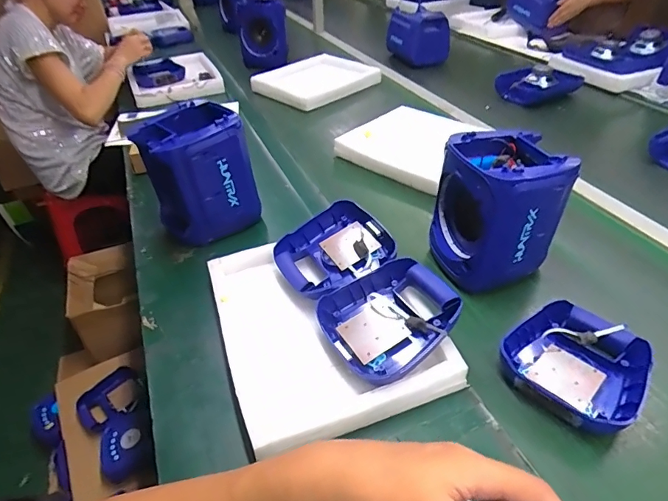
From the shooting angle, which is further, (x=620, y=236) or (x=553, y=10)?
(x=553, y=10)

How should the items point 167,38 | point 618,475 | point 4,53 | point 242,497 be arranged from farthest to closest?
point 167,38, point 4,53, point 618,475, point 242,497

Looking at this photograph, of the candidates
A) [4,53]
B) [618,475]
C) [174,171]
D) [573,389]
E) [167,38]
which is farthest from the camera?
[167,38]

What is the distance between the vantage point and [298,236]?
30.17 inches

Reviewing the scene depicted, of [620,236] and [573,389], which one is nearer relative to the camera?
[573,389]

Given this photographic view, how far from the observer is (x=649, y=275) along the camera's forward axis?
789 millimetres

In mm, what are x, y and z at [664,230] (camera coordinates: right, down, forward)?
(568, -34, 755)

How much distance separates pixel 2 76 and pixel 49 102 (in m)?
0.15

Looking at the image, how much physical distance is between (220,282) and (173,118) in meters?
0.33

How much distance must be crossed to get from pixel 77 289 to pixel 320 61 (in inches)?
49.25

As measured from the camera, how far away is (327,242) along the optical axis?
2.495 feet

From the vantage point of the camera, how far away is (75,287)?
1.49m

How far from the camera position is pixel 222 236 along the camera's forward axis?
872 mm

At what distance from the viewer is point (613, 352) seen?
2.005ft

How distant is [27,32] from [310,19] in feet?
4.20

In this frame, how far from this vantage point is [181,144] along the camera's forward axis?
0.74 meters

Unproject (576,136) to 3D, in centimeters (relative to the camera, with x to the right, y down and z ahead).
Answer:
(77.2, -36.3, 140.0)

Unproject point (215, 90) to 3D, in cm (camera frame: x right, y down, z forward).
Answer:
(-41.3, -56.0, 153.5)

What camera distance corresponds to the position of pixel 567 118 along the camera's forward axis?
1.39 metres

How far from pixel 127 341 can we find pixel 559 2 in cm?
211.8

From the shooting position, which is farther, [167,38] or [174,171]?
[167,38]

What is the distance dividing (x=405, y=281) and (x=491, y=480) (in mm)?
412

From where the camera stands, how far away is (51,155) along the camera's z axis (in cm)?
146.7
